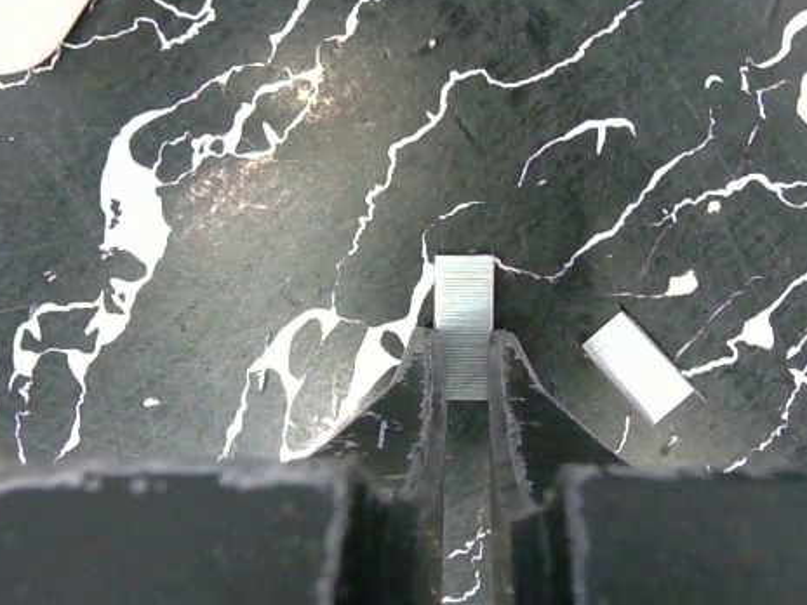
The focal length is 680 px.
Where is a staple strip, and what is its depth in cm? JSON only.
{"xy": [466, 296], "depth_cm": 15.1}
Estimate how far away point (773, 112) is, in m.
0.147
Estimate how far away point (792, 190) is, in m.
0.150
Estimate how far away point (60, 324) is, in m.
0.152
